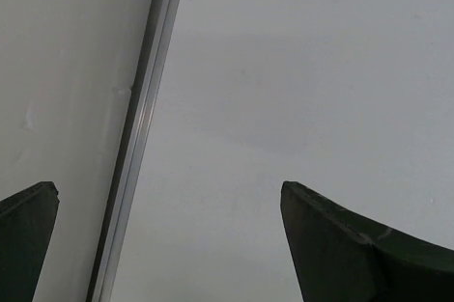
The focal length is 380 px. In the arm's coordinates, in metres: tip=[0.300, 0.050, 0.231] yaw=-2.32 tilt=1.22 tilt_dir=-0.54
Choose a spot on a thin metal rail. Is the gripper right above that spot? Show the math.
Thin metal rail: pixel (146, 113)
Where the gripper would land: (301, 224)
Gap right in the picture ~ -0.174 m
Gap up in the picture ~ 0.141 m
Picture right, in the arm's axes = (cos(yaw), sin(yaw)) = (cos(-2.32), sin(-2.32)) = (-0.681, -0.732)
Picture up, in the arm's axes = (-sin(yaw), cos(yaw)) = (0.732, -0.681)
Move = gap right * picture right + gap up * picture up = -0.174 * (-0.681, -0.732) + 0.141 * (0.732, -0.681) = (0.222, 0.031) m
New position = tip + move = (0.300, 0.050) + (0.222, 0.031) = (0.522, 0.081) m
Length of the move = sqrt(0.222**2 + 0.031**2) = 0.224 m
Lined up (within 0.02 m)? 0.224 >= 0.02, so no
